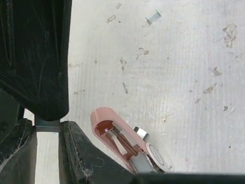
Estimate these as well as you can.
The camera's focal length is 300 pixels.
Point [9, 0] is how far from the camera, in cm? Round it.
10 centimeters
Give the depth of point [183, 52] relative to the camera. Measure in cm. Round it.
30 centimeters
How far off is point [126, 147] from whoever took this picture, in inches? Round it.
10 inches
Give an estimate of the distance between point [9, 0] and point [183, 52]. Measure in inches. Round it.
9 inches
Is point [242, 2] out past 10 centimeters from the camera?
yes
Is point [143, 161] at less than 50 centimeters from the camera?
yes
